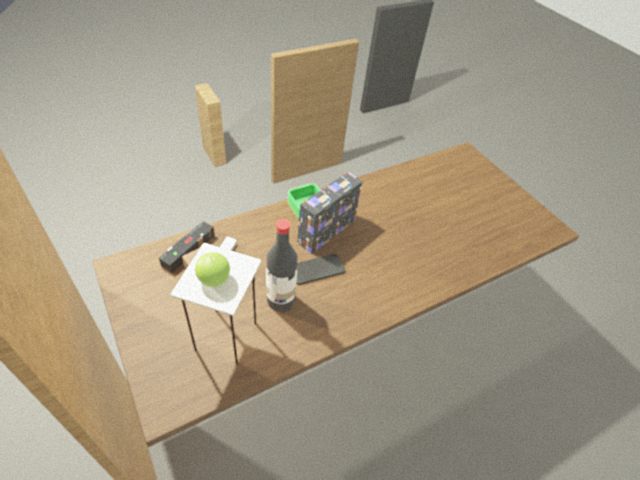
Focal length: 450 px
**How far is the phone at (319, 268) from me, looking through this camera? Use a full sentence.**
Looking through the camera, the phone at (319, 268) is about 1.31 metres away.

**So is the box at (186, 246) further from the camera than 2 metres, would you say? Answer yes or no.**
no

**what's the real distance the box at (186, 246) to the bottle at (281, 270)
Use a full sentence.**
From the box at (186, 246) to the bottle at (281, 270) it is 0.36 metres.

**Estimate, in the real 3D scene, the distance from point (382, 344) to the phone at (319, 268). Use a full sentence.**
The distance separating point (382, 344) and the phone at (319, 268) is roughly 0.87 metres.

**The bottle at (281, 270) is how far from the camera? Use a full sentence.**
From where the picture was taken, the bottle at (281, 270) is about 1.08 metres away.

**Estimate depth: point (316, 271). Use a full sentence.**
The depth of point (316, 271) is 1.30 metres.

